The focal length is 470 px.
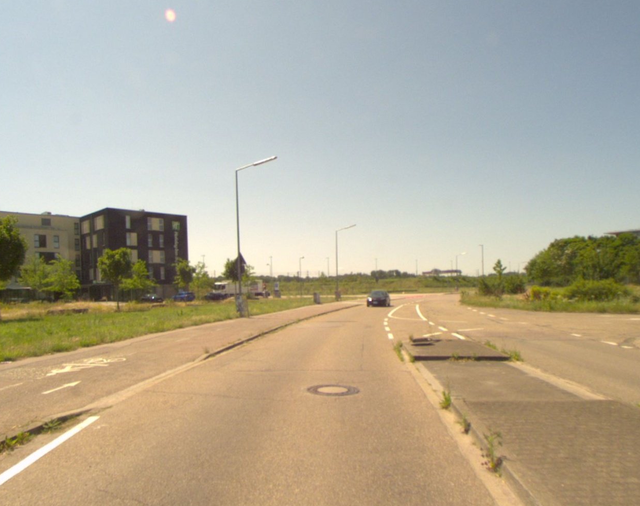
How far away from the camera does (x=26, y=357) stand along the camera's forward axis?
10.5m

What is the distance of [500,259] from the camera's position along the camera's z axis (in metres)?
74.9

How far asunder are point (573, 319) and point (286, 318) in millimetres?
14959

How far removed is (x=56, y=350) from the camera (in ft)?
37.5

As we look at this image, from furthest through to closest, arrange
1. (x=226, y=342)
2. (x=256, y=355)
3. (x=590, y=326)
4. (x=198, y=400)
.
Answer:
(x=590, y=326) > (x=226, y=342) > (x=256, y=355) > (x=198, y=400)

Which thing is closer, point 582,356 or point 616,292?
point 582,356

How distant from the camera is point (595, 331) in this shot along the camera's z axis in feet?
58.6

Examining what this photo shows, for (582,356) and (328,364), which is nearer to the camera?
(328,364)

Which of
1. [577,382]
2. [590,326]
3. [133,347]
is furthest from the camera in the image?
[590,326]

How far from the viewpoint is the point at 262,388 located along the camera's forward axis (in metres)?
7.57

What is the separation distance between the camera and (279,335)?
676 inches

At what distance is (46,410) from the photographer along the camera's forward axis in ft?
20.7

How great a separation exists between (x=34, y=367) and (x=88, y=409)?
4.34m

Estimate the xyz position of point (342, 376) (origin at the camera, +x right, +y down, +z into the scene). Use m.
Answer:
(0.42, 2.43, 9.01)

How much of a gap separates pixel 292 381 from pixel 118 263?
35026 millimetres

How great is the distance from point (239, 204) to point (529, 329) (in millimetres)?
16036

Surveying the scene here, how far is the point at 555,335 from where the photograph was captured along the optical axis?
1637 centimetres

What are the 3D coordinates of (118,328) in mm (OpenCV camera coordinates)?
(-8453, 3174, 18985)

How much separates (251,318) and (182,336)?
33.2ft

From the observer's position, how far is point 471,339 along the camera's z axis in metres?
15.2

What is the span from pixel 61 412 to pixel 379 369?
6053 mm

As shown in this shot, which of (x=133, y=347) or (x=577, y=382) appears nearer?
(x=577, y=382)

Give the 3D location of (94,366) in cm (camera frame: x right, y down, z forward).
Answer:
(-496, 248, 985)
